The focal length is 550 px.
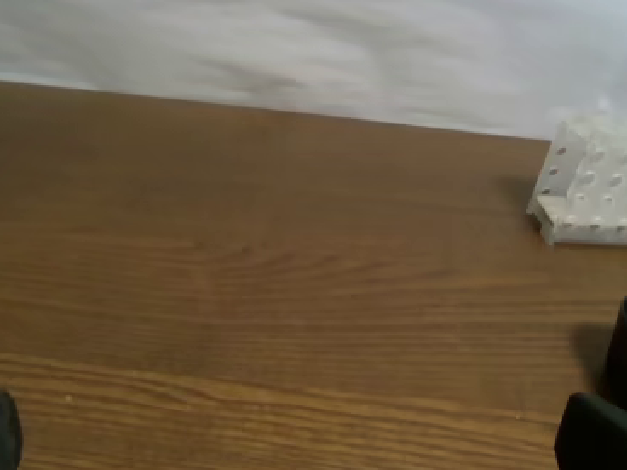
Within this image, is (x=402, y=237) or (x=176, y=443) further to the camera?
(x=402, y=237)

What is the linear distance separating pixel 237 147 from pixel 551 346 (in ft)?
1.060

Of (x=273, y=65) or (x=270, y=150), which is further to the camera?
(x=273, y=65)

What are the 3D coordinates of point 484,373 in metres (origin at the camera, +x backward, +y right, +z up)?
(-0.328, 0.099, -0.081)

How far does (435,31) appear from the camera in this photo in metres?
0.563

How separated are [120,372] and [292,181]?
9.46 inches

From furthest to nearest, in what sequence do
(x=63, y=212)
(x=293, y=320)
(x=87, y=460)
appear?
(x=63, y=212) > (x=293, y=320) > (x=87, y=460)

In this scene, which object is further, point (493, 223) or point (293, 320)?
point (493, 223)

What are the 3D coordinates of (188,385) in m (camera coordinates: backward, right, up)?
(-0.295, -0.068, -0.081)

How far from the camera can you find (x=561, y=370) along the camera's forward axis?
337 mm

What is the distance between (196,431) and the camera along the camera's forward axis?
0.273m

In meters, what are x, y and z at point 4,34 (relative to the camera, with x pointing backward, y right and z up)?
(-0.571, -0.333, 0.216)

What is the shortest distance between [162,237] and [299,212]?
0.366 feet

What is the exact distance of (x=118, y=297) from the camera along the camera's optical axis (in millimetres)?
343

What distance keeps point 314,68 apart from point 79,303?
1.197 ft

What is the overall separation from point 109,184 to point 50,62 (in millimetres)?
235

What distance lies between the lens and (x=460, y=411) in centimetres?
30.3

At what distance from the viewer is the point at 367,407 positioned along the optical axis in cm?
29.8

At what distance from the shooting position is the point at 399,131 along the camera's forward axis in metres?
0.596

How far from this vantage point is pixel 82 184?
44.5cm

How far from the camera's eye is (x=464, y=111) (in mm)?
612

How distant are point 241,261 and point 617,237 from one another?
1.008 feet

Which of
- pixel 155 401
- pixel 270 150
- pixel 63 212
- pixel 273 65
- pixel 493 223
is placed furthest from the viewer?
pixel 273 65
